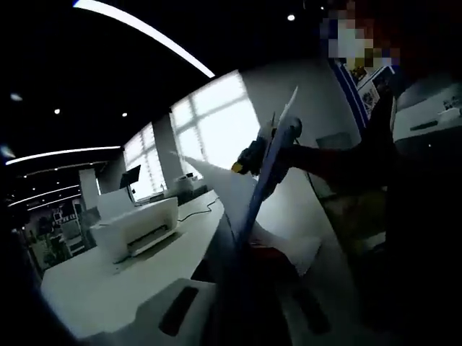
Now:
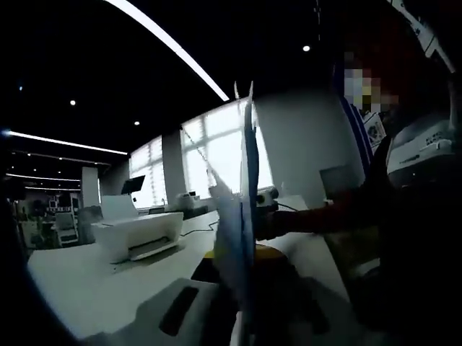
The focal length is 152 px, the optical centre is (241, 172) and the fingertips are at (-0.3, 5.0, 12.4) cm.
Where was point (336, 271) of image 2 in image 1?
[339, 254]
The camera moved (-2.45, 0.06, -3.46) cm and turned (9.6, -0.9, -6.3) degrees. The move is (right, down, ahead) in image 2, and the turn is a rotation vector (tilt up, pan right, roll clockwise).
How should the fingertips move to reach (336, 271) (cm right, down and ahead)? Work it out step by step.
Same point in image 1: (339, 254)
Lens distortion: too large to triangulate
Depth ≈ 20.1 cm
Right of the camera ≈ 18.1 cm
Down from the camera ≈ 18.8 cm
From the fingertips = (right, down, depth) - fingertips = (18.1, 18.8, 20.1) - (-0.3, 5.0, 12.4) = (18.4, 13.8, 7.7) cm
Between the fingers? no
